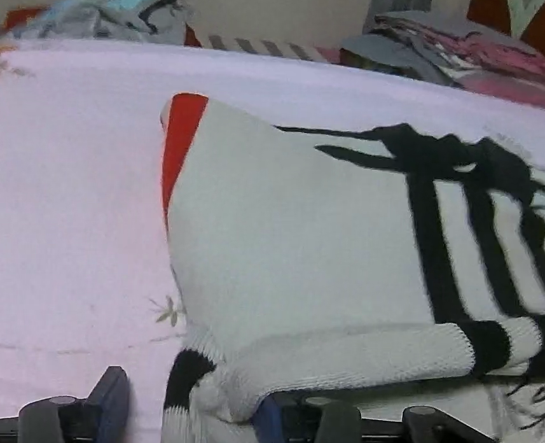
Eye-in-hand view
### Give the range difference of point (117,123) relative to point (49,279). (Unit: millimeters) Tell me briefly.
About 121 mm further away.

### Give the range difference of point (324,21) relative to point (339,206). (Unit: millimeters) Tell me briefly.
About 1584 mm further away.

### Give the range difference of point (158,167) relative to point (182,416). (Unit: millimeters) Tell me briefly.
About 137 mm further away.

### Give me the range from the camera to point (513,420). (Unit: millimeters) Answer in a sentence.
It's roughly 162 mm from the lens.

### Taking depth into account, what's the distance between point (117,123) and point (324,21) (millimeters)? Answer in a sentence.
I'd say 1720 mm.

